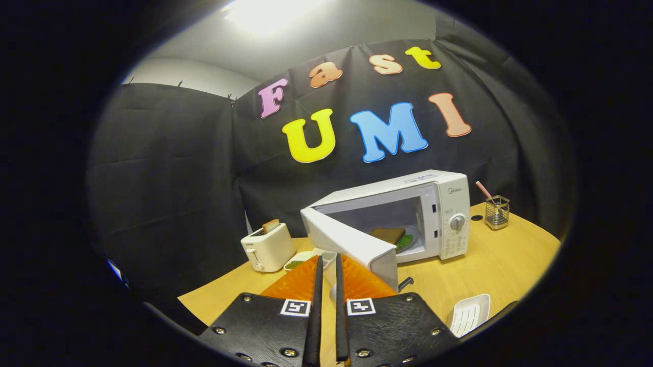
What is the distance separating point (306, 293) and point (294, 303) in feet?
0.057

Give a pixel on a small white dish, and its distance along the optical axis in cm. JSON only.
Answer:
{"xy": [301, 257], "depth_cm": 57.6}

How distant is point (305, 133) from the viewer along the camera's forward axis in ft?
2.827

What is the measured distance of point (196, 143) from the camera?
0.737 meters

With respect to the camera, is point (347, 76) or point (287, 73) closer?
point (347, 76)

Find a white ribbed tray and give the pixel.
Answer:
(469, 313)

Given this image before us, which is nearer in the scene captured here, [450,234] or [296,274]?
[296,274]

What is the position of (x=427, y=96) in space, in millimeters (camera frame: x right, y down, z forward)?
(492, -550, 621)

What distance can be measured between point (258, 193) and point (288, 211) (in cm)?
24.5

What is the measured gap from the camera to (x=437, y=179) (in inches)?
12.36

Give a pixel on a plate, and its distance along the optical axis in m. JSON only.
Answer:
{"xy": [407, 246], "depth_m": 0.406}

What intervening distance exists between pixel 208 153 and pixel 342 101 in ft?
2.879

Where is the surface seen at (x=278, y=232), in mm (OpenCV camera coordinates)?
(-193, 177, 566)

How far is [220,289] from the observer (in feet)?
1.238

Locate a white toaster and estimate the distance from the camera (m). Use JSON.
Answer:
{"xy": [268, 247], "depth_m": 0.498}

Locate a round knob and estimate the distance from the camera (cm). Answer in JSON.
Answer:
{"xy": [457, 222], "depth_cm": 28.8}

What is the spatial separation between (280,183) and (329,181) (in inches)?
11.77

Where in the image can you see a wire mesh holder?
[497,211]

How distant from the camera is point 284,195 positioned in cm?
93.9

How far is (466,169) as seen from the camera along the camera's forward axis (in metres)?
0.600

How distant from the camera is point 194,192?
0.702 meters

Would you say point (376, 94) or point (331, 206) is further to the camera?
point (376, 94)

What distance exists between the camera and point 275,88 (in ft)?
2.966
